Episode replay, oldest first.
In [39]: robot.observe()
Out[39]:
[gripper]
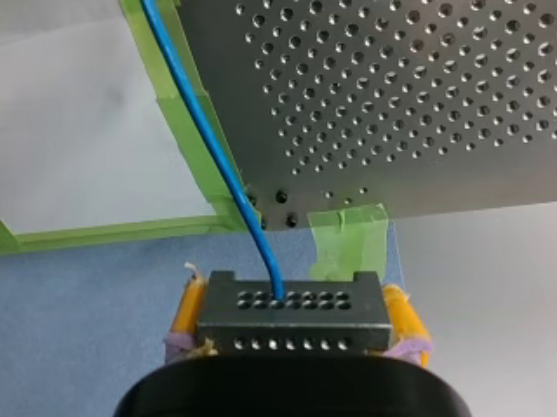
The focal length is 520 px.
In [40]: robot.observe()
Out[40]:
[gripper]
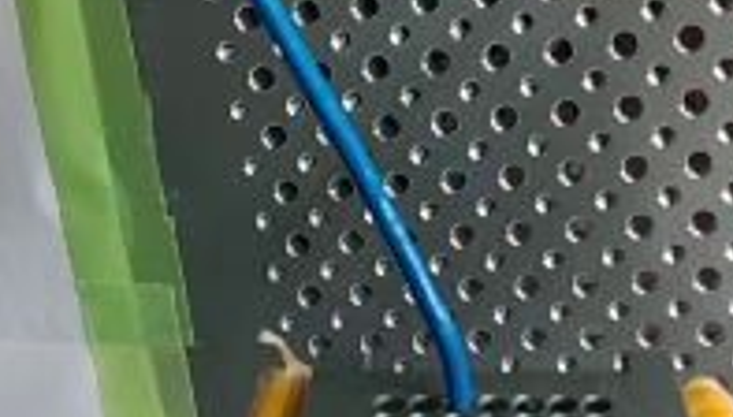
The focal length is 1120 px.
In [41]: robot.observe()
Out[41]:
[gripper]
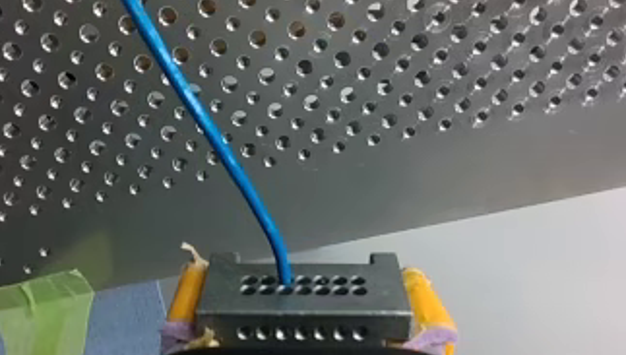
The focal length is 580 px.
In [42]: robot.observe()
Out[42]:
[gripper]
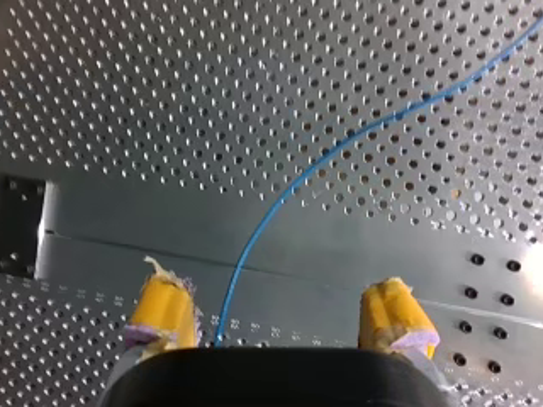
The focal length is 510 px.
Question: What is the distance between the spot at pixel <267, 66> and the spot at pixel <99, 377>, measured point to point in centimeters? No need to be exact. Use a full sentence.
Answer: The spot at pixel <99, 377> lies at a distance from the spot at pixel <267, 66> of about 35 cm.

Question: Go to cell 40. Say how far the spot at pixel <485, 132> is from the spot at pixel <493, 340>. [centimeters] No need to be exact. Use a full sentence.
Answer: The estimated distance from the spot at pixel <493, 340> to the spot at pixel <485, 132> is 8 cm.

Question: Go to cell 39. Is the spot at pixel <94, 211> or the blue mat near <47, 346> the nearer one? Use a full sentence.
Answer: Between the spot at pixel <94, 211> and the blue mat near <47, 346>, the one that comes first in depth is the spot at pixel <94, 211>.

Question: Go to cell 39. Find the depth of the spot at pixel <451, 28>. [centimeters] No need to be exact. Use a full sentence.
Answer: The spot at pixel <451, 28> appears at a camera distance of 35 cm.

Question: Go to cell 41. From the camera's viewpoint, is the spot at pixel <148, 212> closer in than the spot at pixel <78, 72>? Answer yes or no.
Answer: no

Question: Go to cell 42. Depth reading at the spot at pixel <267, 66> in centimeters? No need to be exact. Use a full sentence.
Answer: Looking through the camera, the spot at pixel <267, 66> is about 48 cm away.

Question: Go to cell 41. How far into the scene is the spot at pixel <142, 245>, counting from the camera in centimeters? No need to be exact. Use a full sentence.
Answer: From the lens, the spot at pixel <142, 245> is about 36 cm away.

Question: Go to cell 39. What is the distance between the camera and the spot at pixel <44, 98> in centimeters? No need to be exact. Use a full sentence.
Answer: The z-distance from the camera to the spot at pixel <44, 98> is 45 cm.

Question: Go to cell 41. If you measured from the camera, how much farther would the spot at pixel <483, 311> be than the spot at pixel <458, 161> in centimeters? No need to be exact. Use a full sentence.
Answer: The additional distance from the camera to the spot at pixel <483, 311>, beyond the spot at pixel <458, 161>, is 7 cm.

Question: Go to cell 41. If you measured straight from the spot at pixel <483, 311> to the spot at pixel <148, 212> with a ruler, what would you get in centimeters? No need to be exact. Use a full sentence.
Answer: The estimated distance from the spot at pixel <148, 212> to the spot at pixel <483, 311> is 24 cm.

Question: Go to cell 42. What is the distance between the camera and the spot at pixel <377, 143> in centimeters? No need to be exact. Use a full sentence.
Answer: The scene depth at the spot at pixel <377, 143> is 46 cm.

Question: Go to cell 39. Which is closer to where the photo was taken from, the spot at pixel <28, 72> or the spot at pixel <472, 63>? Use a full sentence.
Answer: Between the spot at pixel <472, 63> and the spot at pixel <28, 72>, the nearer to the camera turns out to be the spot at pixel <472, 63>.

